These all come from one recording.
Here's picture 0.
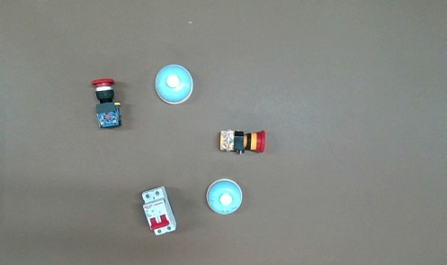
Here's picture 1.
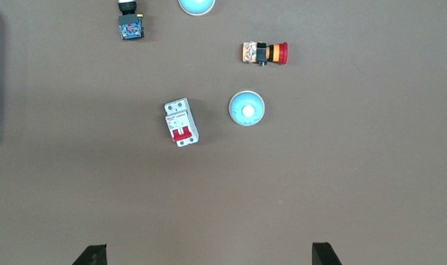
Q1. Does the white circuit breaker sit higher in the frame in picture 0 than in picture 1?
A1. No

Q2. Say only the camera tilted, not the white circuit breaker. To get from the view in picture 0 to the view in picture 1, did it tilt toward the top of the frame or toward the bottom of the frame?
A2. Toward the bottom of the frame

